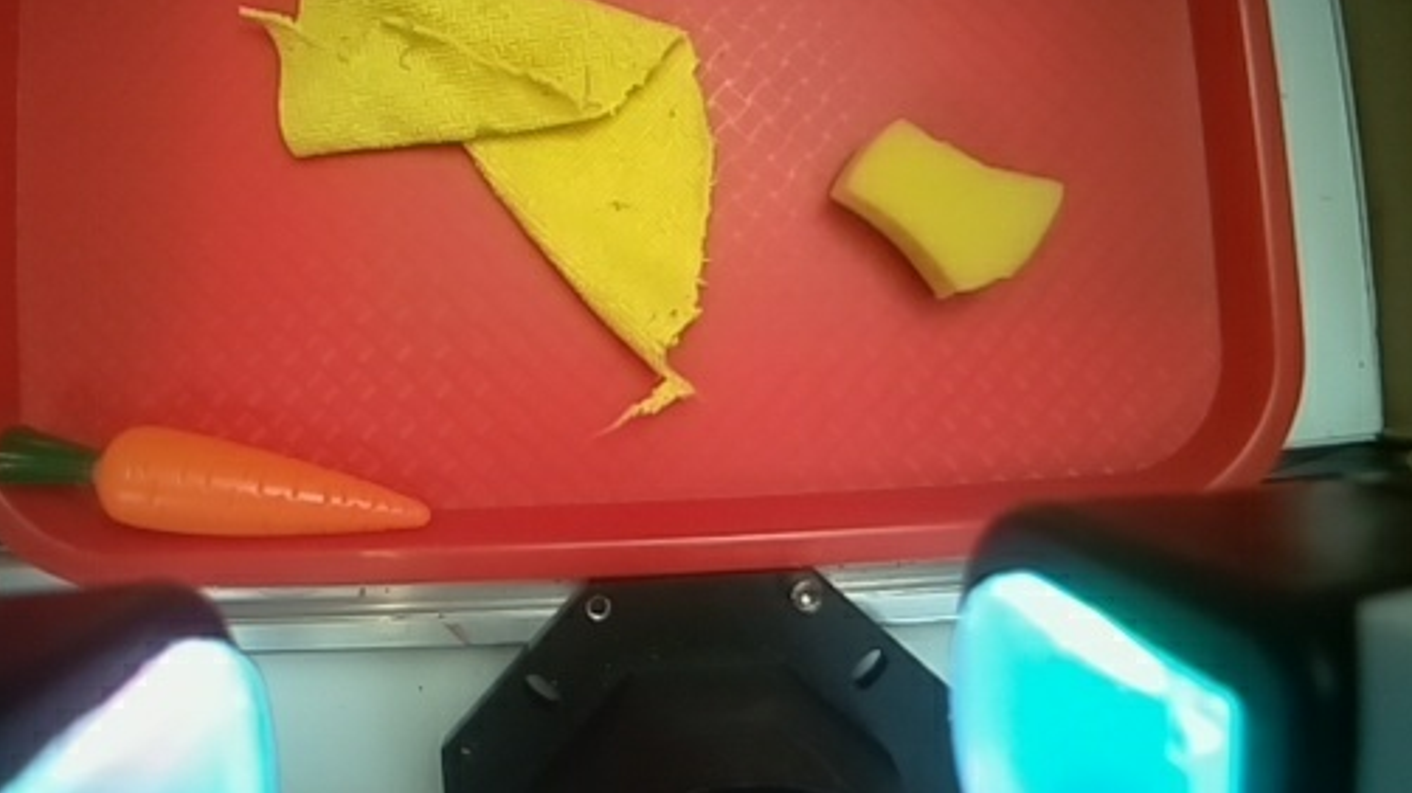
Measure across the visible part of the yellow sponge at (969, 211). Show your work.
True size ≈ 5.9 cm
Edges: (882, 132), (1025, 263)
Apparent size = √((1025 − 882)² + (263 − 132)²) = 194 px
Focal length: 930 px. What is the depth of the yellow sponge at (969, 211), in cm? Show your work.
Distance from the camera = focal length × true size / apparent size = 930 × 5.9 / 194 = 28.3 cm
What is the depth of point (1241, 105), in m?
0.281
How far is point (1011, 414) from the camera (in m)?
0.283
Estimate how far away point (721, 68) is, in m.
0.292
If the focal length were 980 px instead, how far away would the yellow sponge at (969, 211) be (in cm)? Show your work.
Distance from the camera = focal length × true size / apparent size = 980 × 5.9 / 194 = 29.8 cm
